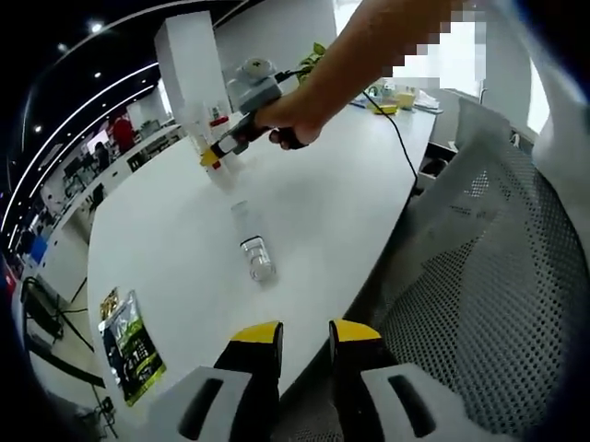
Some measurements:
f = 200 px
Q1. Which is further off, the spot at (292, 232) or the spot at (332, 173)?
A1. spot at (332, 173)

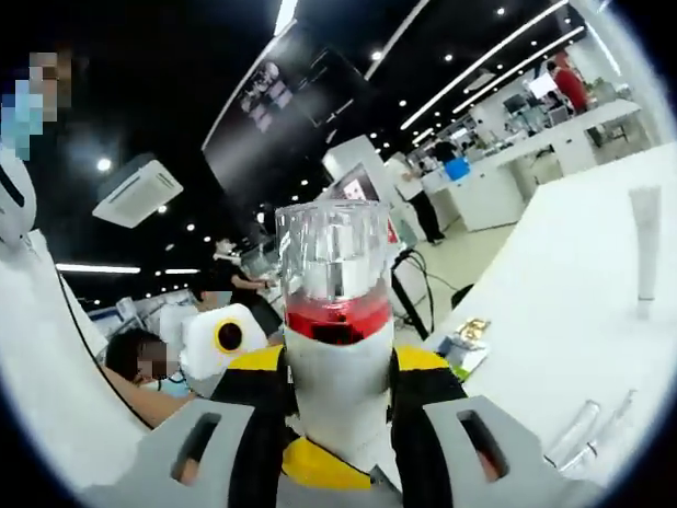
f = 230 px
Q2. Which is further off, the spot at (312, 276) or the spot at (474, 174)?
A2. spot at (474, 174)

